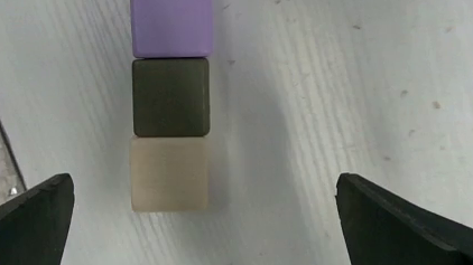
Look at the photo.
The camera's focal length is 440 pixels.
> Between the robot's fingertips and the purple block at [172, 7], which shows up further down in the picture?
The robot's fingertips
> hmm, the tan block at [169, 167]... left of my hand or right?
Left
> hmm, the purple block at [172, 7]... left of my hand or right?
Left
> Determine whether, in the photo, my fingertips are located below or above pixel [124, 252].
Above
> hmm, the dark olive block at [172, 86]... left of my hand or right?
Left
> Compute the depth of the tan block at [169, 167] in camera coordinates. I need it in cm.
16.8 centimeters
